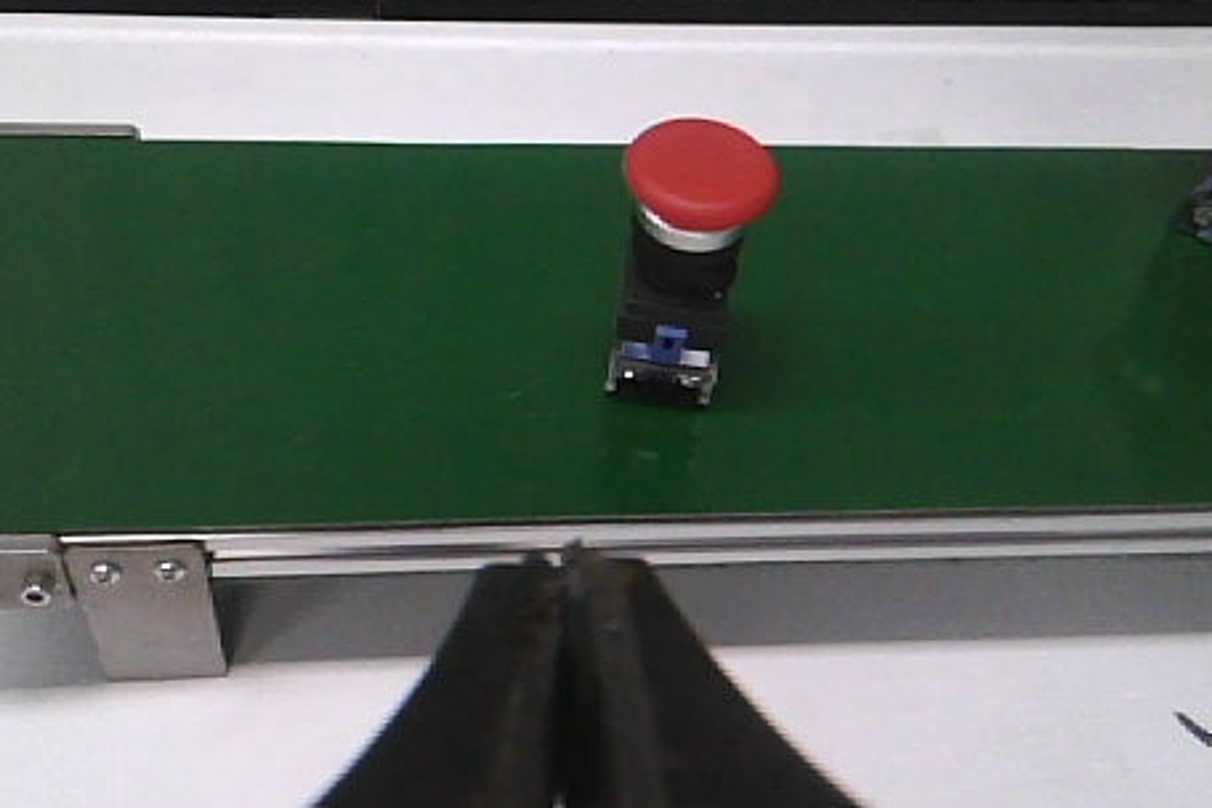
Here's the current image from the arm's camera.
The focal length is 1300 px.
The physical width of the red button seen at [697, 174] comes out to 0.037 meters.
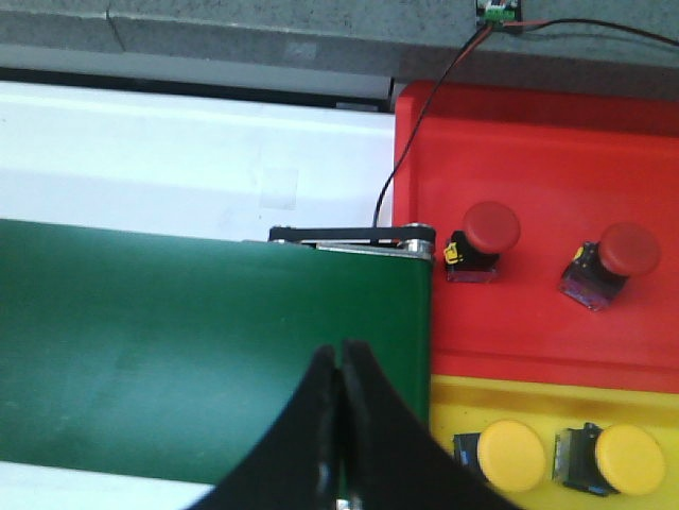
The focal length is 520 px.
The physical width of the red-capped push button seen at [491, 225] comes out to 0.035 meters.
